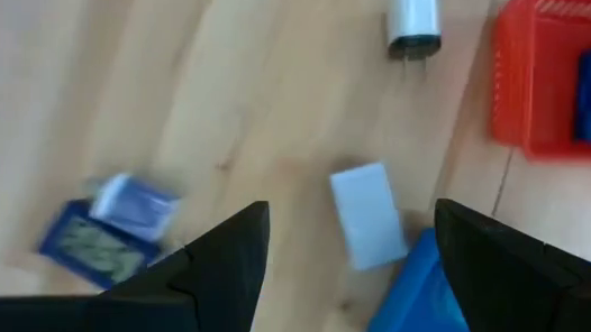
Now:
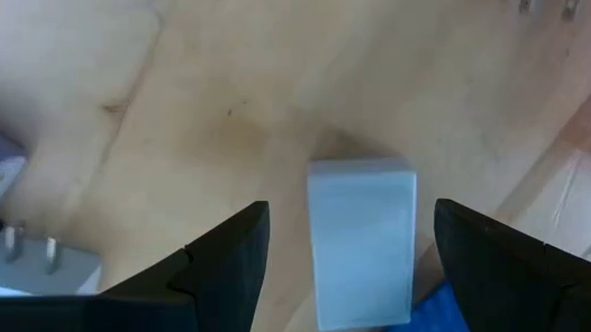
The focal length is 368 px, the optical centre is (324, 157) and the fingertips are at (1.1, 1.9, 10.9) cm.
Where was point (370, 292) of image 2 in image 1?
[379, 239]
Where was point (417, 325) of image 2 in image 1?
[417, 269]
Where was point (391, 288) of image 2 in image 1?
[390, 235]
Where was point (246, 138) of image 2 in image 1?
[293, 169]
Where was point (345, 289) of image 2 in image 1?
[365, 240]
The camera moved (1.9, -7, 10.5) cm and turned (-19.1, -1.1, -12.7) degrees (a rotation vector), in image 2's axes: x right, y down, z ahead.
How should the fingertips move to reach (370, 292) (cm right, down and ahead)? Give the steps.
In image 1: (379, 239)
Lens distortion: small
With the camera's turn undone = (379, 239) rotated by (19.1, 1.1, 12.7) degrees = (379, 127)
Disparity in y = 127 - 292 = -165 px
Pixels from centre = 127 - 157 = -30 px
Depth = (focal length × move down - pixels from centre × move ahead) / disparity = (368 × (-7) - (-30) × 10.5) / (-165) = (-2576 - (-315)) / (-165) = -2261 / (-165) = 13.7 cm
Right of the camera = (x - centre x) × depth / focal length = (370 - 324) × 13.7 / 368 = 1.7 cm
Down from the camera = (y - centre y) × depth / focal length = (292 - 157) × 13.7 / 368 = 5.0 cm
Offset = (right, down, depth) - fingertips = (1.7, 5.0, 13.7) - (1.1, 1.9, 10.9) = (0.6, 3.1, 2.8) cm
Is that point where the fingertips would close? no
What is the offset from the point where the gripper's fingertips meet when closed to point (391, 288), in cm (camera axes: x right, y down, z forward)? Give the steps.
In image 1: (390, 235)
Lens distortion: small
With the camera's turn undone = (390, 235) rotated by (19.1, 1.1, 12.7) degrees = (391, 125)
Disparity in y = 125 - 288 = -163 px
Pixels from centre = 125 - 157 = -32 px
Depth = (focal length × move down - pixels from centre × move ahead) / disparity = (368 × (-7) - (-32) × 10.5) / (-163) = (-2576 - (-336)) / (-163) = -2240 / (-163) = 13.7 cm
Right of the camera = (x - centre x) × depth / focal length = (391 - 324) × 13.7 / 368 = 2.5 cm
Down from the camera = (y - centre y) × depth / focal length = (288 - 157) × 13.7 / 368 = 4.9 cm
Offset = (right, down, depth) - fingertips = (2.5, 4.9, 13.7) - (1.1, 1.9, 10.9) = (1.4, 3.0, 2.8) cm
Is that point where the fingertips would close? no
